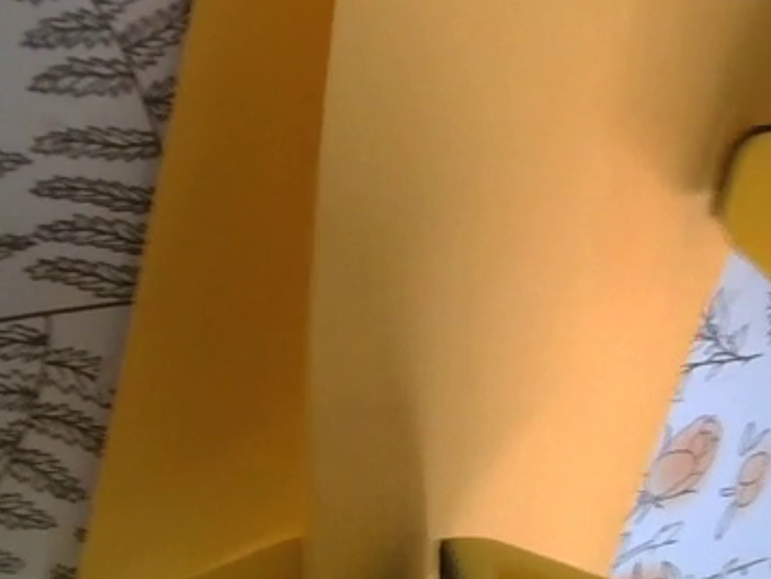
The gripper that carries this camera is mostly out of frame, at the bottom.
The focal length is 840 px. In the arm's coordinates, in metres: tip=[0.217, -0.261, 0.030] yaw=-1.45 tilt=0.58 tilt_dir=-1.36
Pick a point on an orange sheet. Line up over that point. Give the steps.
Orange sheet: pixel (543, 135)
Spot straight below the gripper: (377, 556)
Gap right in the image ≈ 0.031 m
Gap up in the image ≈ 0.042 m
Image right, in the arm's axes = (cos(yaw), sin(yaw)) = (cos(-1.45), sin(-1.45)) = (0.121, -0.993)
Image up, in the arm's axes = (-sin(yaw), cos(yaw)) = (0.993, 0.121)
Move = gap right × image right + gap up × image up = 0.031 × (0.121, -0.993) + 0.042 × (0.993, 0.121) = (0.045, -0.026) m
Goal = tip + move = (0.217, -0.261) + (0.045, -0.026) = (0.262, -0.287) m
Length of the move = √(0.045² + (-0.026)²) = 0.052 m
Lined up before the move (within 0.02 m)? 0.052 ≥ 0.02, so no
